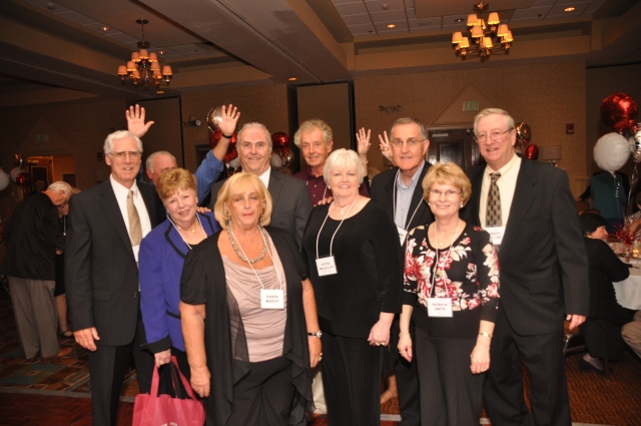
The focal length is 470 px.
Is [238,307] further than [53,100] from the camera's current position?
No

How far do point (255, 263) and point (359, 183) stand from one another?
0.70 meters

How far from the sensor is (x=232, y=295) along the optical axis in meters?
2.09

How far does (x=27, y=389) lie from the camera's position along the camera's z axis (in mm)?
4117

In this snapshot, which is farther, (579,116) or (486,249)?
(579,116)

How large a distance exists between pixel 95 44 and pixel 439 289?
29.2 feet

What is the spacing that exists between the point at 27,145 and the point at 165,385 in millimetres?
13015

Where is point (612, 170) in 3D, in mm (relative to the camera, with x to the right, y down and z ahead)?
(3012, -434, 4836)

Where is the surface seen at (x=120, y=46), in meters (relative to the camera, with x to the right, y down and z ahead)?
(-3.90, -3.24, 9.14)

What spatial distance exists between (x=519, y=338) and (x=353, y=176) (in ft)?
4.03

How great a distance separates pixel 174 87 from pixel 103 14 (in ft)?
13.3

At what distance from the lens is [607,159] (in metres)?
4.76

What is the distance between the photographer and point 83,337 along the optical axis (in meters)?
2.50

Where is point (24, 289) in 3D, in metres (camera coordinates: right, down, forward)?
(-3.19, 0.82, 5.05)

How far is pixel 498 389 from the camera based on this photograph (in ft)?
8.54

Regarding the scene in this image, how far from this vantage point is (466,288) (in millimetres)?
2199

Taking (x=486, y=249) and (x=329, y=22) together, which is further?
(x=329, y=22)

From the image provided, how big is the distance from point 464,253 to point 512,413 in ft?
3.57

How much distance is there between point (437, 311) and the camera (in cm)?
221

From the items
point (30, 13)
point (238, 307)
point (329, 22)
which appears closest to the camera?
point (238, 307)

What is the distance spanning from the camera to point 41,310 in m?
4.98

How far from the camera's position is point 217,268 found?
2.08 metres

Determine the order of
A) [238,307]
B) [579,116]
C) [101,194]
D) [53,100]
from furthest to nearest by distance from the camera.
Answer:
[53,100], [579,116], [101,194], [238,307]
